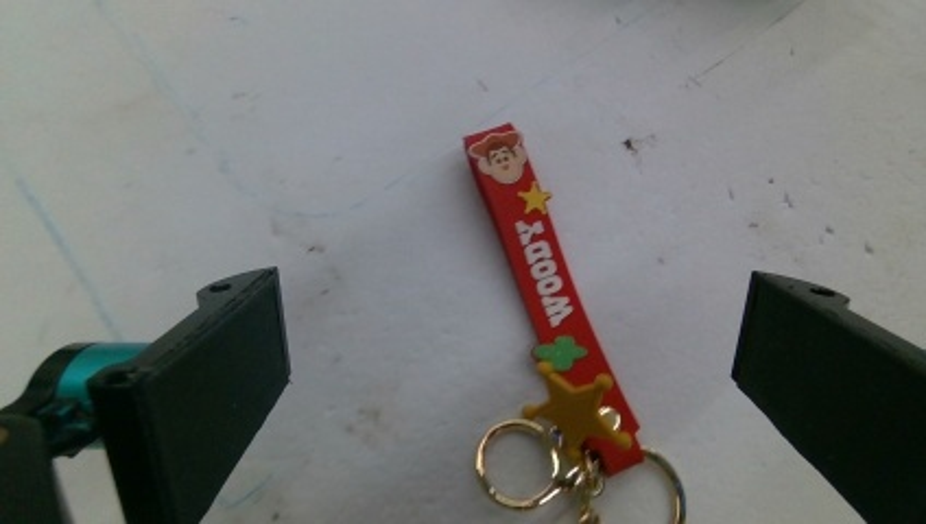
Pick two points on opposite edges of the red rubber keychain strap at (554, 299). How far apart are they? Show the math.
Real size: about 1.6 cm
Opposite edges: (526, 310), (575, 291)
Size in the image = sqrt((575 - 526)^2 + (310 - 291)^2) = 53 px
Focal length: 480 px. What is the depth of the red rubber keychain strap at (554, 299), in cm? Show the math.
Depth = focal length * real size / size in the image = 480 * 1.6 / 53 = 14.5 cm
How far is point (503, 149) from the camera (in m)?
0.148
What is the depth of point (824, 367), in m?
0.075
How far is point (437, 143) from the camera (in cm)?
16.6
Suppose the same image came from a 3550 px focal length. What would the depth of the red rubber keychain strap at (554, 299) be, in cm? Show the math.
Depth = focal length * real size / size in the image = 3550 * 1.6 / 53 = 107.2 cm
